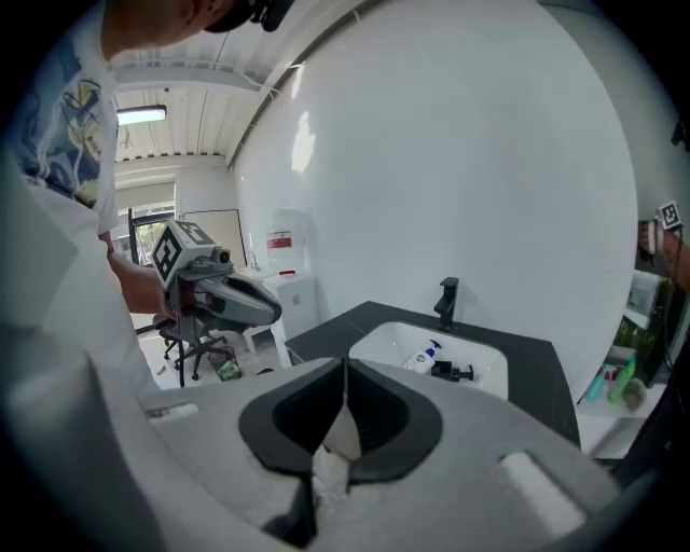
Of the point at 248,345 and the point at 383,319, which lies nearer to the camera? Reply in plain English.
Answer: The point at 383,319.
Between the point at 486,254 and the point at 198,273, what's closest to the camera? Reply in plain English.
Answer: the point at 198,273
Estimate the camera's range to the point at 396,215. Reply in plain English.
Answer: Close to 62.6 centimeters.
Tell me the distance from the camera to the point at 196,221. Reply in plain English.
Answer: Approximately 203.9 centimeters.
